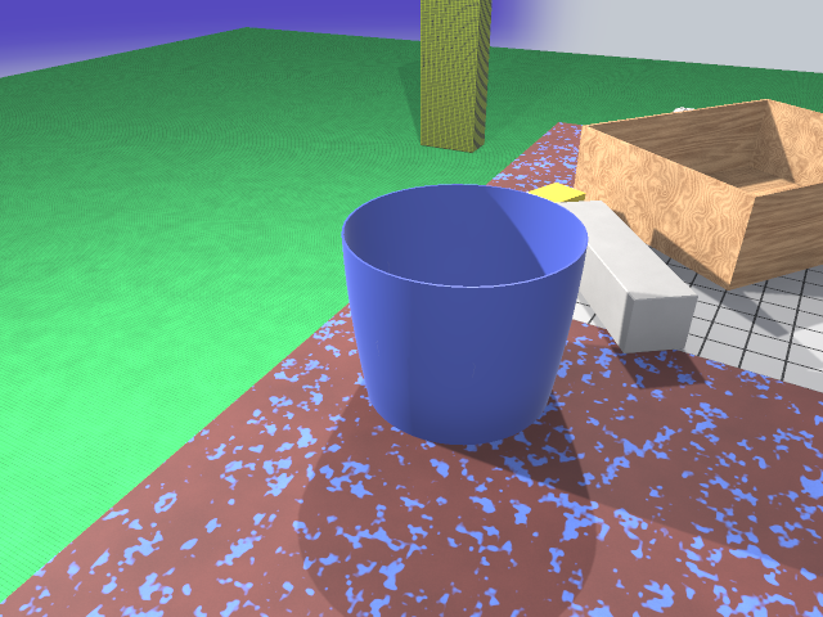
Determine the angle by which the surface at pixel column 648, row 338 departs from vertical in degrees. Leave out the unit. 0
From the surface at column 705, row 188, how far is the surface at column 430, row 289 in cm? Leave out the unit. 32
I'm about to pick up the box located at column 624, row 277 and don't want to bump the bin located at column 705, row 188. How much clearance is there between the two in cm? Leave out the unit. 4
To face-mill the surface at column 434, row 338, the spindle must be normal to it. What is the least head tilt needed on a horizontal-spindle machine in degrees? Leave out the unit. 3
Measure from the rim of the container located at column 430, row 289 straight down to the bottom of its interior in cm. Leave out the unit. 11
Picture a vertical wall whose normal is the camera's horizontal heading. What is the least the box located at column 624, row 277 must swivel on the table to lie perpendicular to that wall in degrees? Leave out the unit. 7
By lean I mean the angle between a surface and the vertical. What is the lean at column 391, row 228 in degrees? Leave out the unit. 2
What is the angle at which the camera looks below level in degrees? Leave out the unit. 32
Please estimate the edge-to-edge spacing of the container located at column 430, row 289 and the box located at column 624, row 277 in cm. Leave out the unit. 5
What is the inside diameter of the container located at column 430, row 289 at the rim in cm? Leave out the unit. 13
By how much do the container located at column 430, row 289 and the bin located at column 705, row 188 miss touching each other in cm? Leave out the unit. 18
